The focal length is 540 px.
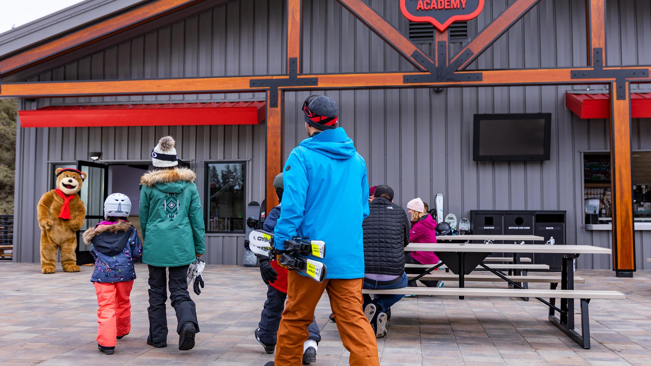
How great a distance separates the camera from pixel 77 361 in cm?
377

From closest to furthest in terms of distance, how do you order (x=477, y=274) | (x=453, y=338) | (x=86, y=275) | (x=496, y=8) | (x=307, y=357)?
(x=307, y=357), (x=453, y=338), (x=477, y=274), (x=86, y=275), (x=496, y=8)

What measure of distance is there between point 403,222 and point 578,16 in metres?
8.00

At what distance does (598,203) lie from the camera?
395 inches

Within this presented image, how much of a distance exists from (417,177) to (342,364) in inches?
279

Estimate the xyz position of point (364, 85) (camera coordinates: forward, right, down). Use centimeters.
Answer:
(873, 64, -159)

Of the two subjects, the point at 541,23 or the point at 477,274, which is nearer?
the point at 477,274

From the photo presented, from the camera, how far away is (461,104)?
10.4m

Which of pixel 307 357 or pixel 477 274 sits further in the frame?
pixel 477 274

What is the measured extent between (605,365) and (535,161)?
23.1ft

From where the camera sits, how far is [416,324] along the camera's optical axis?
509cm

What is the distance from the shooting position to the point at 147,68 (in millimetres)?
11461

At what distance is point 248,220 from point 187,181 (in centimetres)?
561

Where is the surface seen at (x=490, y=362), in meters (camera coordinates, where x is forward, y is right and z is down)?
(3.72, 1.15, 1.25)

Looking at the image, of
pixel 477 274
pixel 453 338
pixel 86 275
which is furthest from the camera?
pixel 86 275

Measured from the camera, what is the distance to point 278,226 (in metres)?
2.74

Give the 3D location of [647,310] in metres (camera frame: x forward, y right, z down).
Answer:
(5.71, 3.46, 1.37)

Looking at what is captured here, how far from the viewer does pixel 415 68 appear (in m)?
8.94

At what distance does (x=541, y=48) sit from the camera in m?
10.4

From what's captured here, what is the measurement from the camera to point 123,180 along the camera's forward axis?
582 inches

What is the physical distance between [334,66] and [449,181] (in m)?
3.27

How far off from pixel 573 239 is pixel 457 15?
475 centimetres
